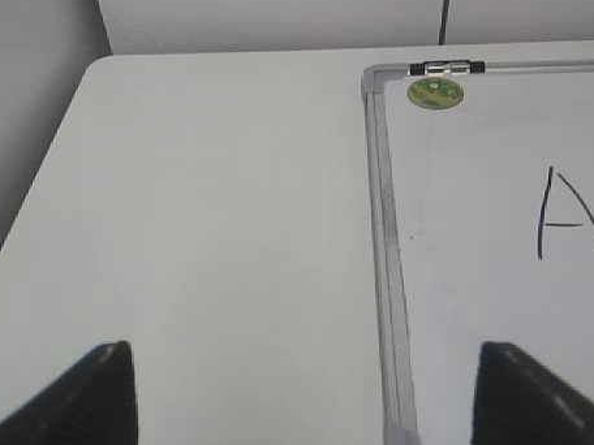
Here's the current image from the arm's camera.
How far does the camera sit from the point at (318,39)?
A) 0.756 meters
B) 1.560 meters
A) 0.756 meters
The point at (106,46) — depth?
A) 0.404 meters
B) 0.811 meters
B) 0.811 meters
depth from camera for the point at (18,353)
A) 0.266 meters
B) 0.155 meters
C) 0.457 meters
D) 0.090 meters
C) 0.457 meters
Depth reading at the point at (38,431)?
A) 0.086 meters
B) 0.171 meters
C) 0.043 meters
A) 0.086 meters
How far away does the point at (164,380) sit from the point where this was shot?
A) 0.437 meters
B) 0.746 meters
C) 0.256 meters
A) 0.437 meters
